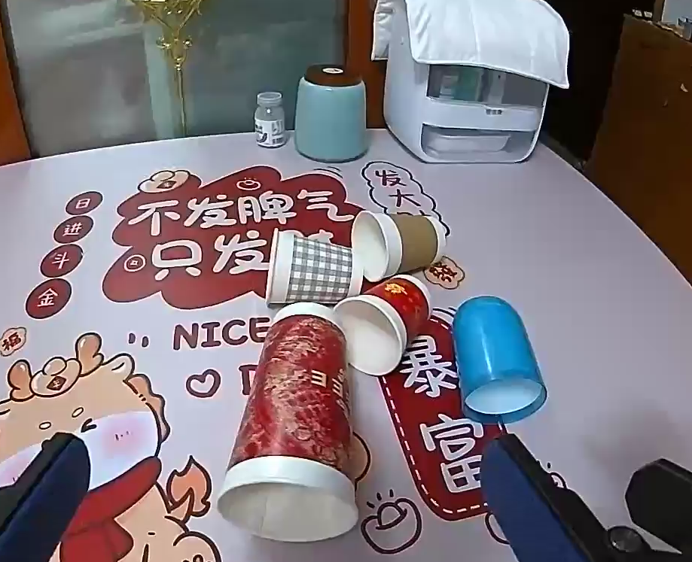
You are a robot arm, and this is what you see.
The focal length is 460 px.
From where the picture was taken, the white cloth seen at <478, 25> is about 0.592 meters away.
The tall red paper cup seen at <294, 422> sits 0.278 meters from the camera.
Between the brown cup seen at <400, 243> and the blue plastic cup seen at <498, 358>, the one closer to the camera is the blue plastic cup.
The camera is separated from the small white bottle seen at <269, 119> by 0.717 meters.
